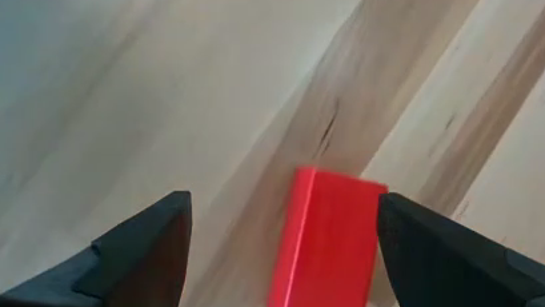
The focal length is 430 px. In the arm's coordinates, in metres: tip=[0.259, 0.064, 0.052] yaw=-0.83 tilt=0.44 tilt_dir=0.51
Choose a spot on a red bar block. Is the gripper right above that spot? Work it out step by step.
Red bar block: at (325, 255)
Spot straight below the gripper: (262, 199)
Gap right in the picture ≈ 0.019 m
Gap up in the picture ≈ -0.019 m
Picture right, in the arm's axes = (cos(yaw), sin(yaw)) = (cos(-0.83), sin(-0.83)) = (0.675, -0.738)
Picture up, in the arm's axes = (-sin(yaw), cos(yaw)) = (0.738, 0.675)
Move = gap right × picture right + gap up × picture up = 0.019 × (0.675, -0.738) + (-0.019) × (0.738, 0.675) = (-0.001, -0.027) m
Goal = tip + move = (0.259, 0.064) + (-0.001, -0.027) = (0.258, 0.037) m
Distance to move = √((-0.001)² + (-0.027)²) = 0.027 m
Lined up (within 0.02 m)? 0.027 ≥ 0.02, so no
